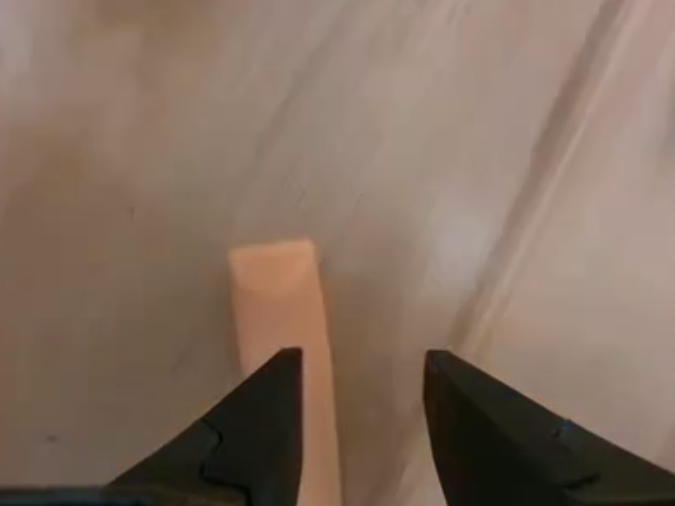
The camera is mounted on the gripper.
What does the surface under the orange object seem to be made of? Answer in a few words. It looks like wood.
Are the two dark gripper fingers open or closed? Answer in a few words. They are open.
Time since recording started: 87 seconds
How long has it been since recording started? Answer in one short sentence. It has been 87 seconds since recording started.
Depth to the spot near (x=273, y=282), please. 12.3 cm
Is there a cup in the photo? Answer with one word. No
